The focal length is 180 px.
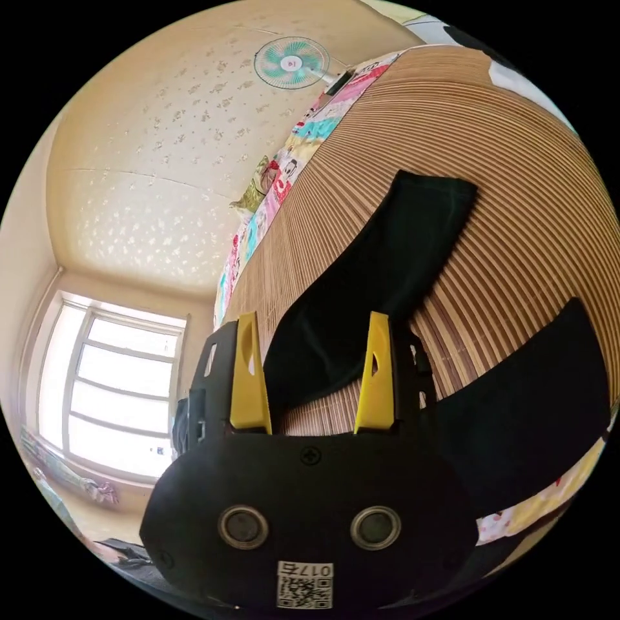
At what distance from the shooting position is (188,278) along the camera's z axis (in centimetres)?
152.2

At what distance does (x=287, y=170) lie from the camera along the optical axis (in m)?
0.614

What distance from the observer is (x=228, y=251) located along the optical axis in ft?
4.575

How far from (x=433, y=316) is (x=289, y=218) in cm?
45.8

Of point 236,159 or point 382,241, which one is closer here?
point 382,241

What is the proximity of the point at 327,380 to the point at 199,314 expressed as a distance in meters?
1.908

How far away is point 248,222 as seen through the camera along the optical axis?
0.996 metres

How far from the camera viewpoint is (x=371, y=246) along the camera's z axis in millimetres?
194

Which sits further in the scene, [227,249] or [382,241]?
[227,249]

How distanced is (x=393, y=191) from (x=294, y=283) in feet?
0.788

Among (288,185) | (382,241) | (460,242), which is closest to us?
(460,242)

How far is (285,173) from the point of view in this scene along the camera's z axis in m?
0.623

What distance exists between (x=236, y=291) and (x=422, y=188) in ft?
2.705

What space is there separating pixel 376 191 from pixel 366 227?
0.067 meters

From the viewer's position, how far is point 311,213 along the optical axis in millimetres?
353

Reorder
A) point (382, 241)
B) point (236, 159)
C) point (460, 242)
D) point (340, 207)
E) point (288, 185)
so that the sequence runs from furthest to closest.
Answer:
1. point (236, 159)
2. point (288, 185)
3. point (340, 207)
4. point (382, 241)
5. point (460, 242)

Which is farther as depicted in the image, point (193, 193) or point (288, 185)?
point (193, 193)

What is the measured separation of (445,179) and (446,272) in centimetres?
10.7

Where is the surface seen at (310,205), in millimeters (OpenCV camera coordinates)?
(-1, -250, 367)

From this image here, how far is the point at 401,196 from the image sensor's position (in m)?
0.169

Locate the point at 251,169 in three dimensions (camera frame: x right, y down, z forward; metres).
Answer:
(-0.379, -0.937, 0.900)

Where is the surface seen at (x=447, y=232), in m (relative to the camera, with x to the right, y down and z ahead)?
(0.124, -0.076, 0.126)

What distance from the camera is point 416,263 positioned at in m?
0.150
